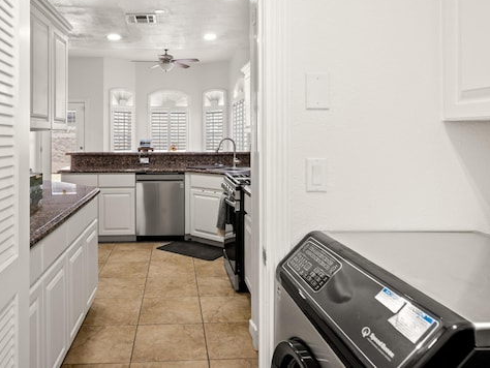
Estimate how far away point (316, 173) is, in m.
1.309
